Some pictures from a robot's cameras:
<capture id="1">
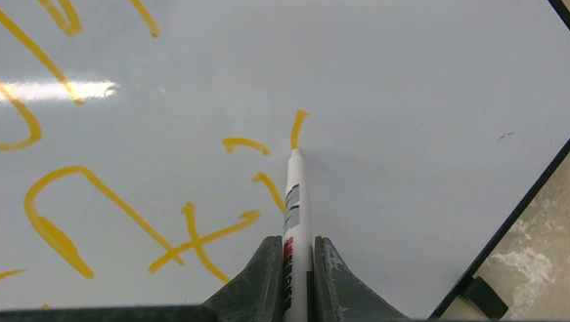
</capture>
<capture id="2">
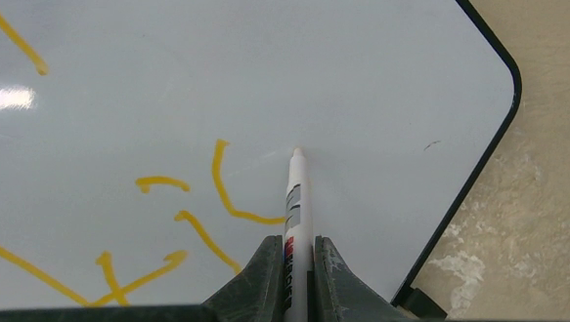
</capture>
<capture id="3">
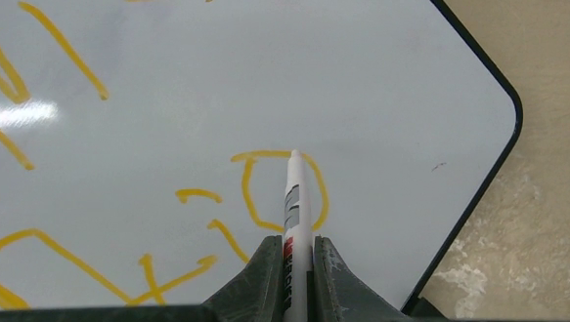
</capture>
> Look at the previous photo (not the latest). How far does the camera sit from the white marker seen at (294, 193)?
15.3 cm
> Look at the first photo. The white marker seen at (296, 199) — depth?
16.2 cm
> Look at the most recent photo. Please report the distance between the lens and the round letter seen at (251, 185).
19.6 cm
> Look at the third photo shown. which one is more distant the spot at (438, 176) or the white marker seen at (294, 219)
the spot at (438, 176)
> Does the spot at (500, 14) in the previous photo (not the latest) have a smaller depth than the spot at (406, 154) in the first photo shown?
no
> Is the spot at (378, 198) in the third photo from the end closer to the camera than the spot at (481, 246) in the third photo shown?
yes
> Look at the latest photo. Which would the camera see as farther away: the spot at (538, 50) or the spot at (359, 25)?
the spot at (538, 50)
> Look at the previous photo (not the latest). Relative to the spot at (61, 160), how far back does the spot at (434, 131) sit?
3.8 cm
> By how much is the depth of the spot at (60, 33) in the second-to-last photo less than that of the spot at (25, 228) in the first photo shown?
2.7 cm
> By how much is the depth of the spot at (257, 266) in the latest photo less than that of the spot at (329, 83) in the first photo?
8.8 cm
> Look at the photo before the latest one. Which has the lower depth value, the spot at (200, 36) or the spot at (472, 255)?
the spot at (200, 36)
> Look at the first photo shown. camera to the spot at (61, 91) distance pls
17.4 cm
